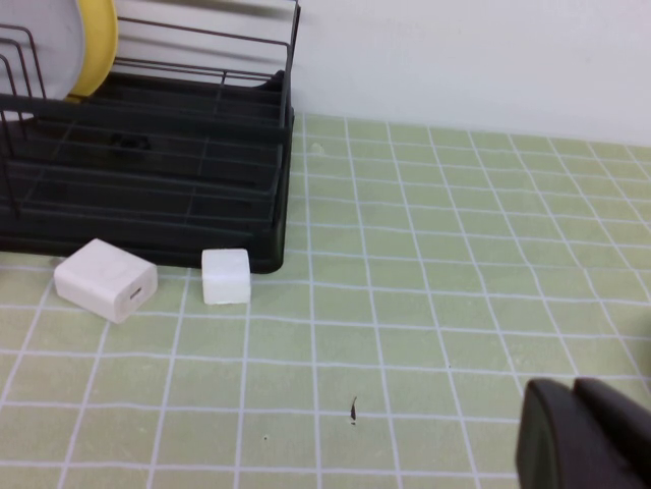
**Question:** Using depth, how far is the rack at (154,173) from the point at (513,303)? Give it in m.
**Answer:** 0.313 meters.

**Question:** In this photo, does the rack at (154,173) lie less than 0.39 meters from the point the shot was taken from? True or false?
**Answer:** False.

**Question:** please estimate depth for the point at (636,437)
Give it in m.
**Answer:** 0.094 meters.

**Question:** The point at (453,343) is how far from the point at (123,31)? Give it in m.
**Answer:** 0.461 meters.

**Question:** The point at (273,365) and the point at (99,289): distance? Give it in m.
**Answer:** 0.126 meters.

**Question:** Between the point at (636,437) and the point at (237,184), how far is it? Give it in m.
**Answer:** 0.431 meters.

**Question:** Tell me the distance from the viewpoint to the point at (237,184). Give it in m.
**Answer:** 0.500 meters.

**Question:** When you look at this picture and think about how far things are from the camera, which would you say is nearer, the point at (123,31) or the point at (513,303)?
**Answer:** The point at (513,303).

